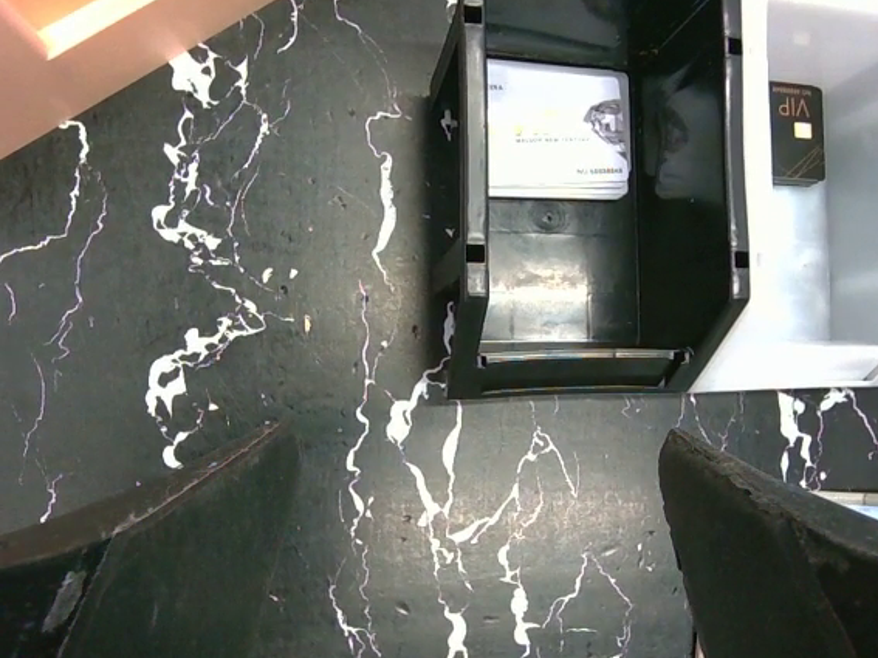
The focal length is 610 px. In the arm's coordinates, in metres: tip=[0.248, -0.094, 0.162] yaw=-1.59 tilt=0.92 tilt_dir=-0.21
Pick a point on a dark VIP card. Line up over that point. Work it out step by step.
Dark VIP card: pixel (796, 102)
Going straight down, the gripper lands at: (406, 409)
Offset right in the image ≈ 0.212 m
Offset up in the image ≈ 0.170 m
Image right, in the arm's axes = (cos(yaw), sin(yaw)) = (cos(-1.59), sin(-1.59)) = (-0.019, -1.000)
Image up, in the arm's axes = (-sin(yaw), cos(yaw)) = (1.000, -0.019)
Move = offset right * image right + offset up * image up = 0.212 * (-0.019, -1.000) + 0.170 * (1.000, -0.019) = (0.166, -0.215) m
Goal = tip + move = (0.248, -0.094) + (0.166, -0.215) = (0.414, -0.309) m
Length of the move = sqrt(0.166^2 + (-0.215)^2) = 0.272 m
Lined up already (within 0.02 m)? 0.272 >= 0.02, so no
